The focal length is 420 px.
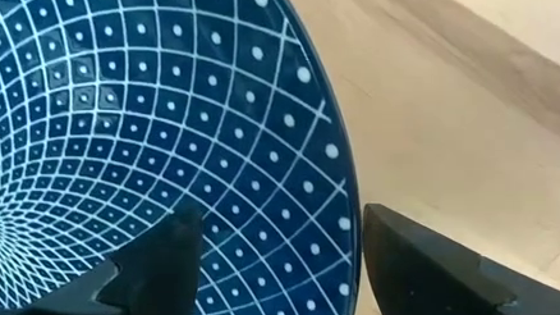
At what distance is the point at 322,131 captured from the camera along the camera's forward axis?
10.3 cm

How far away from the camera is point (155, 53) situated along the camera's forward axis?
10.4 centimetres

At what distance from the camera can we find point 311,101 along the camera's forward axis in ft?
0.333

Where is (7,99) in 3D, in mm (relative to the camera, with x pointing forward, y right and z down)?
(116, -80, -17)

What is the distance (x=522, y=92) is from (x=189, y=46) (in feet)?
0.265

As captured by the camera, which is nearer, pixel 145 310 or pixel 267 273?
pixel 145 310

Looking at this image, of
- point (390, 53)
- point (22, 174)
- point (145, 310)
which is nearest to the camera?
point (145, 310)

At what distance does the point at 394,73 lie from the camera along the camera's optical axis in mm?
103

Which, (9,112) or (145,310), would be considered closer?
(145,310)

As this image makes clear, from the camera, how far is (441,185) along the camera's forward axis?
0.110m

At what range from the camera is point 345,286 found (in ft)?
0.371

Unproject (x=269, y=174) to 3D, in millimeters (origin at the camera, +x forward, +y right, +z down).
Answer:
(108, -3, 4)

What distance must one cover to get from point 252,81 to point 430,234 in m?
0.053

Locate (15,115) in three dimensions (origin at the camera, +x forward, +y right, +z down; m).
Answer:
(0.117, -0.078, -0.012)

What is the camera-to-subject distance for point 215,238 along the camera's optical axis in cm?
11.8

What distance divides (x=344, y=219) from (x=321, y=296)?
0.024 meters

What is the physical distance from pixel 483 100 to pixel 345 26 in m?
0.038

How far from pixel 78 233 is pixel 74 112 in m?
0.038

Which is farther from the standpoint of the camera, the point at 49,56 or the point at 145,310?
the point at 49,56

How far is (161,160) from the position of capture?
0.113 m

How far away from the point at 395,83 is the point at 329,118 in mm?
18

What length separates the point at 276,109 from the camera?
103mm

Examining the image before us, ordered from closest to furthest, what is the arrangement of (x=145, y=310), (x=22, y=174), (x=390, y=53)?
(x=145, y=310) → (x=390, y=53) → (x=22, y=174)
